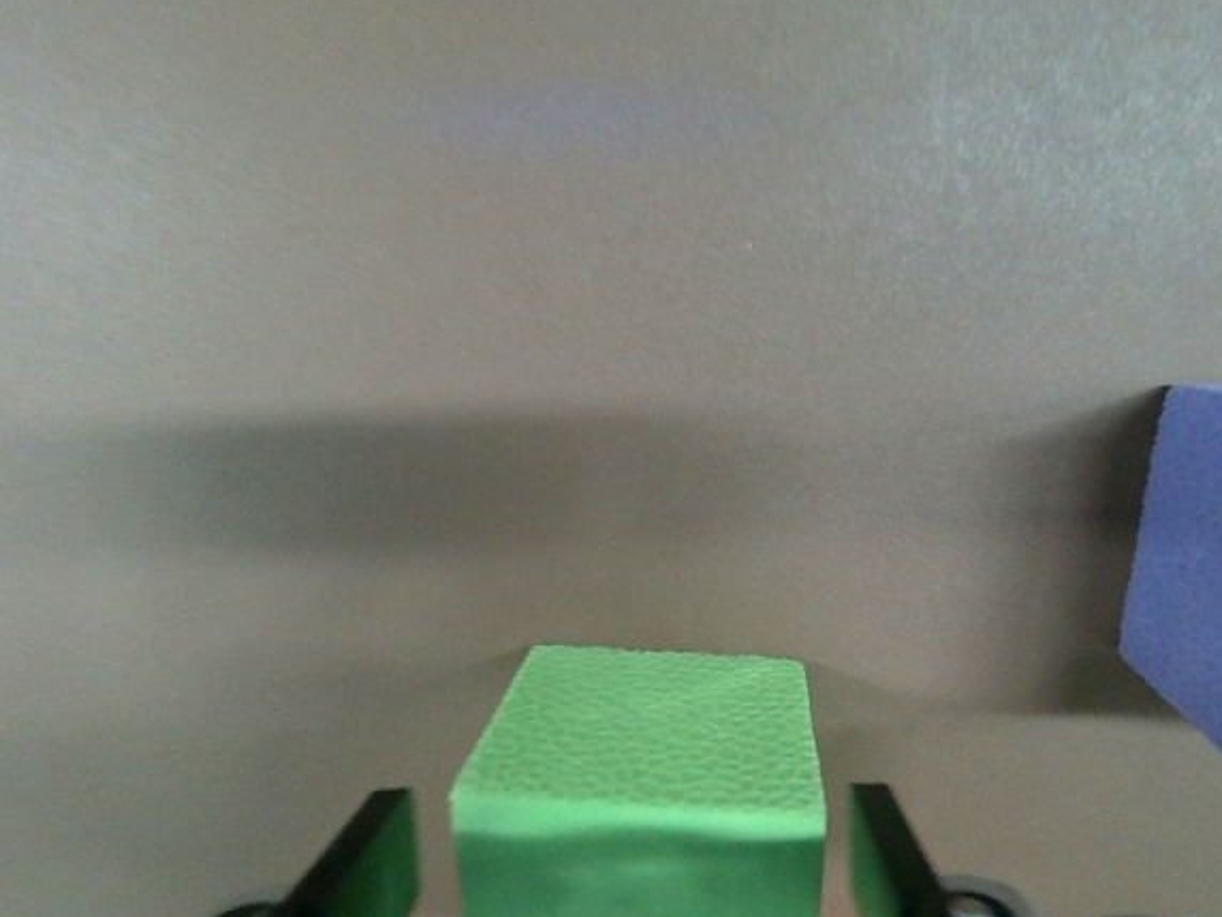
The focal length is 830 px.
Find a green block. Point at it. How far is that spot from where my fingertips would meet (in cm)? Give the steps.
Where the fingertips would meet: pixel (634, 804), depth ≈ 16.4 cm
Green block: pixel (637, 809), depth ≈ 12.5 cm
Ahead = object depth - fingertip depth = 12.5 - 16.4 = -3.9 cm
Right of the fingertips ≈ 0.3 cm
Down from the fingertips ≈ -1.3 cm
Total distance = √(ahead² + right² + down²) = √((-3.9)² + 0.3² + (-1.3)²) = 4.1 cm
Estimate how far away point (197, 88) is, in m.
0.165
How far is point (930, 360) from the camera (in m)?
0.168
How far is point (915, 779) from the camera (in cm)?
18.9
